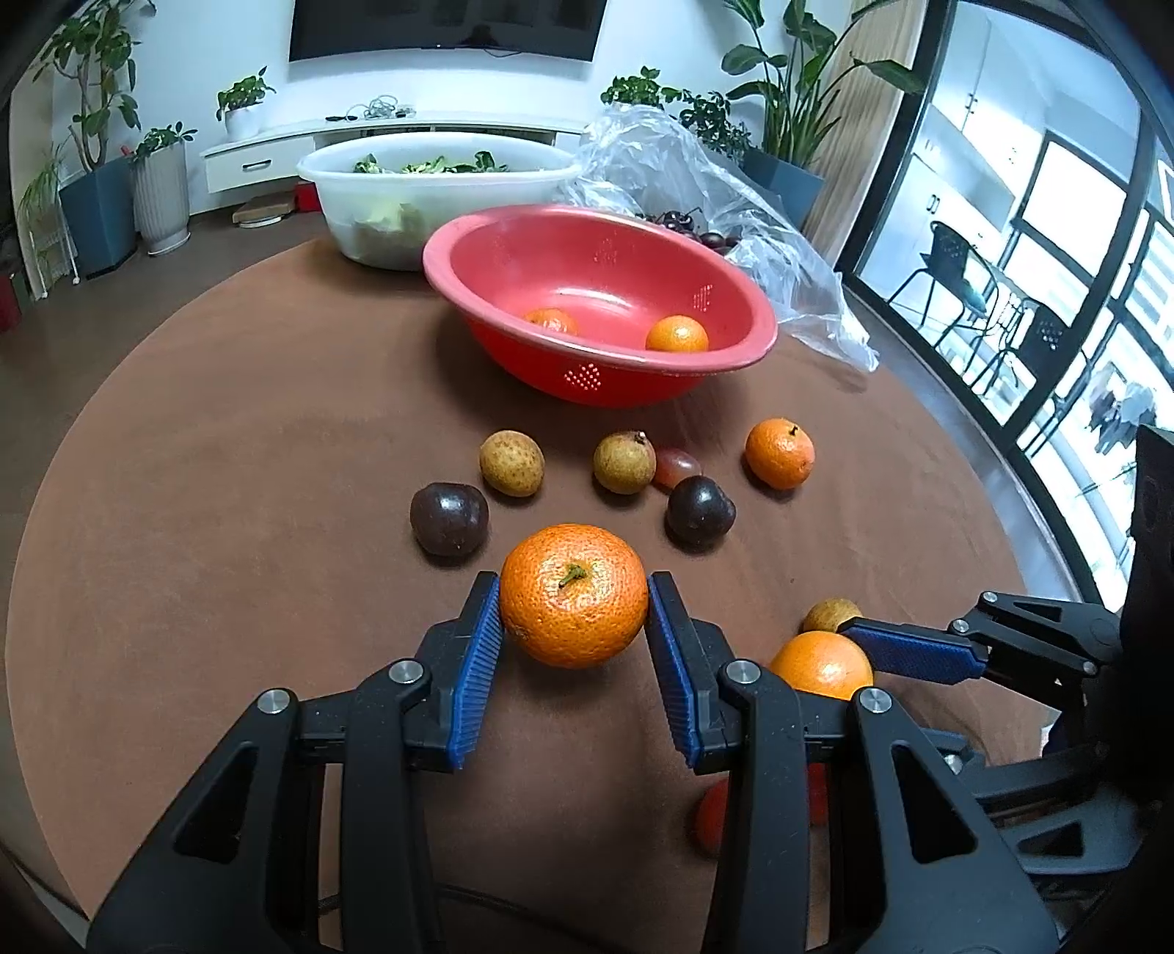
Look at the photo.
> Sweeping your gaze from the left side of the picture, which of the mandarin @ (574, 593) or the worktop @ (221, 470) would you notice earlier?
the worktop
> Suppose a coordinate system puts the worktop @ (221, 470) at a higher x than the mandarin @ (574, 593). Toward which image side, right or left, does x increase?
left
